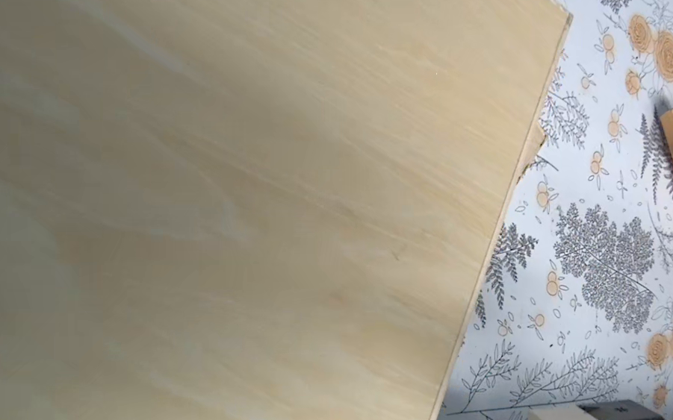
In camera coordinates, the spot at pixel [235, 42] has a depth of 18 centimeters.
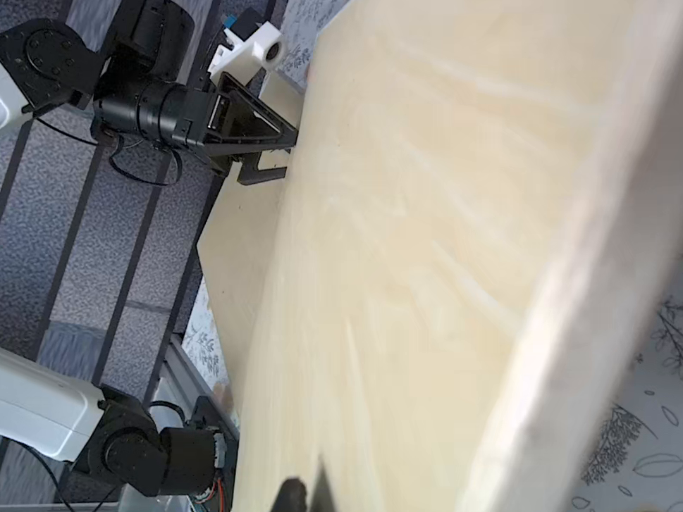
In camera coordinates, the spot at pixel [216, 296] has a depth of 64 centimeters.
